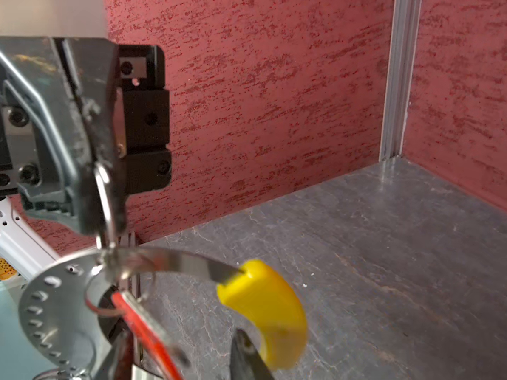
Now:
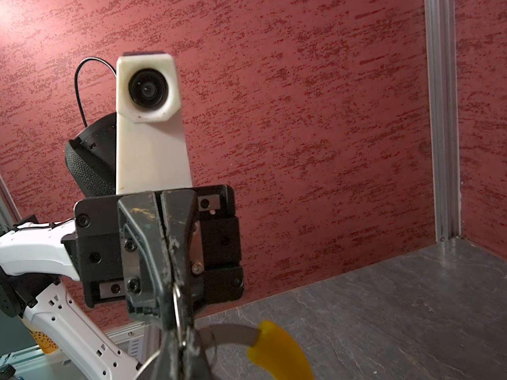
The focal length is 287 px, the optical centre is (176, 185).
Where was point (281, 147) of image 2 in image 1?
[242, 61]
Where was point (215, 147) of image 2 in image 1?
[171, 59]
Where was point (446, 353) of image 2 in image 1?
[373, 254]
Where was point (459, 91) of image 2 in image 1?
[423, 3]
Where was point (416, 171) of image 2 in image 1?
[370, 91]
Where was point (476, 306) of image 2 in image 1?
[404, 215]
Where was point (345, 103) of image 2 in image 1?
[311, 12]
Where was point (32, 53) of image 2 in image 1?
out of view
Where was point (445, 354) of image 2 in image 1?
[372, 255]
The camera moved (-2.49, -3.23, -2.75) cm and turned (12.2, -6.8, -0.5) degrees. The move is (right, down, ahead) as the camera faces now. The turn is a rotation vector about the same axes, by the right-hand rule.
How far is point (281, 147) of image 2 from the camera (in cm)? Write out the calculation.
Same point in image 1: (242, 61)
Lens distortion: small, but non-square pixels can throw off triangulation
Depth: about 67.1 cm
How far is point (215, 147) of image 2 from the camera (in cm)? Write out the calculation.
Same point in image 1: (171, 59)
Lens distortion: small, but non-square pixels can throw off triangulation
Depth: about 66.5 cm
